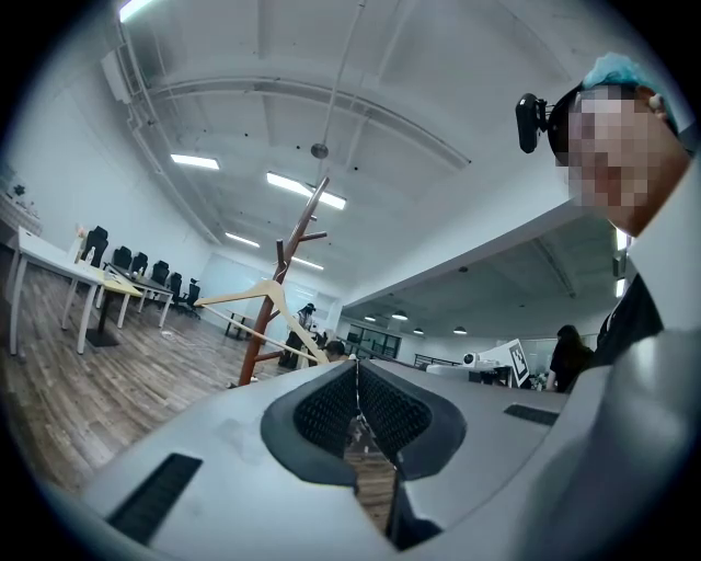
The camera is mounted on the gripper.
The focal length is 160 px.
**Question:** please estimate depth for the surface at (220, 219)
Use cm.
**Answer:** Roughly 447.4 cm.

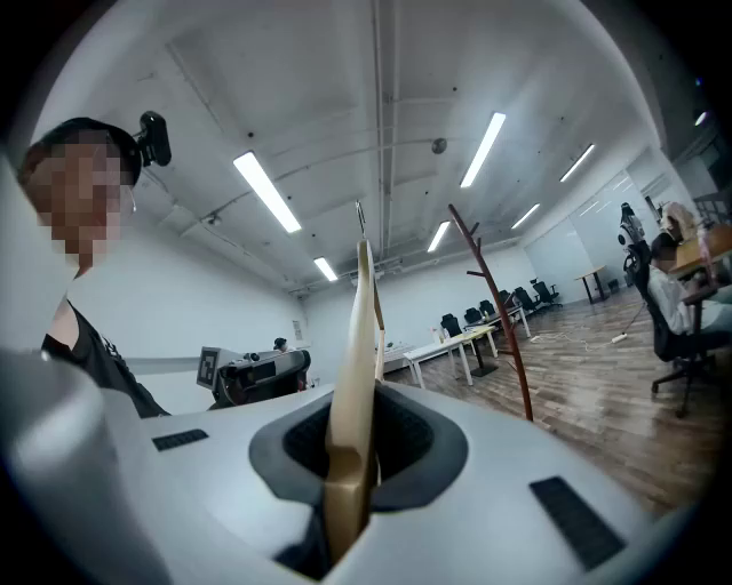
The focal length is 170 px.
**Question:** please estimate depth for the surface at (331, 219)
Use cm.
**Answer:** Roughly 296.4 cm.

